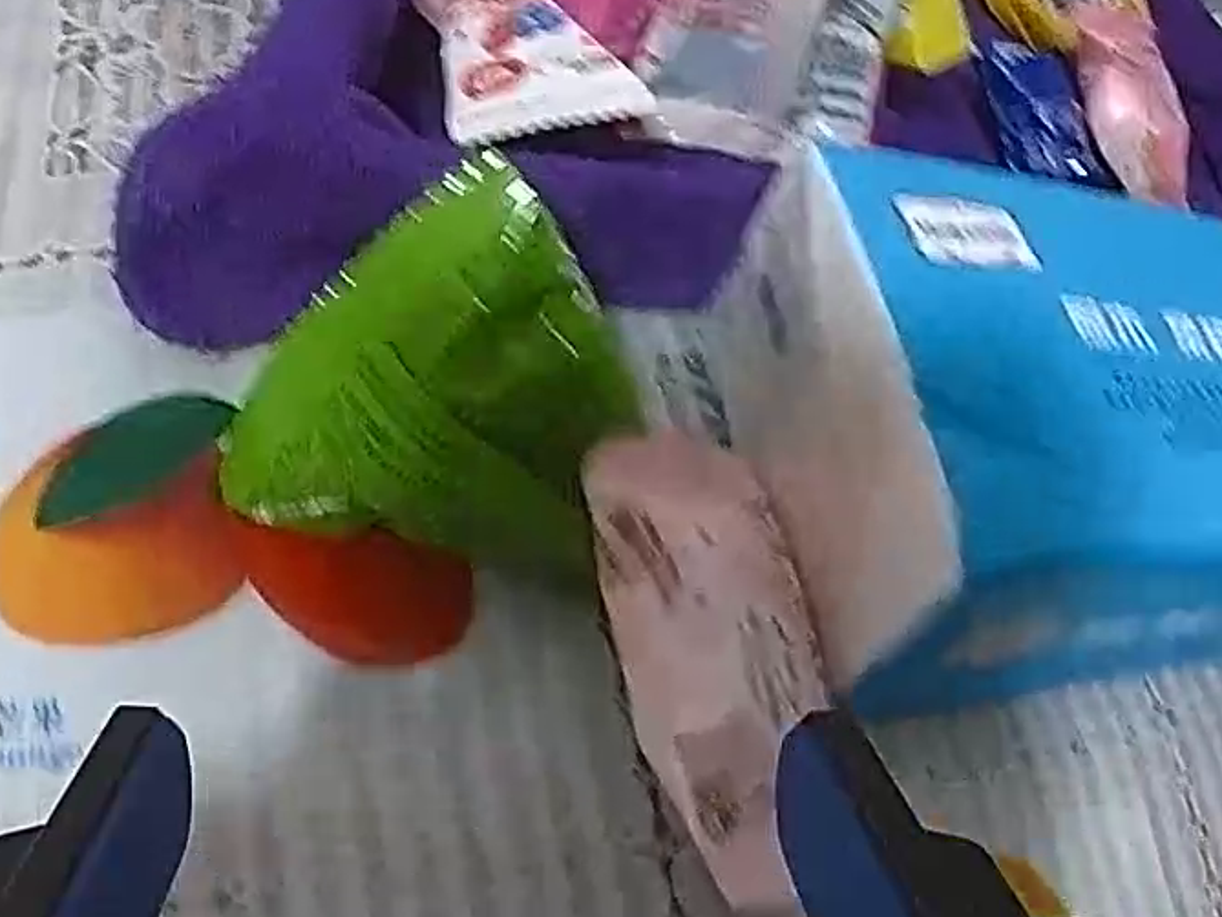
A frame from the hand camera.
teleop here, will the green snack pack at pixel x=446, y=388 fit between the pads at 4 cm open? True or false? false
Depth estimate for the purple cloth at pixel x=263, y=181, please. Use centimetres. 18.6
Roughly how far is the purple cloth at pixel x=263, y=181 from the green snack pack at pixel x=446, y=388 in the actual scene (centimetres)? 5.4
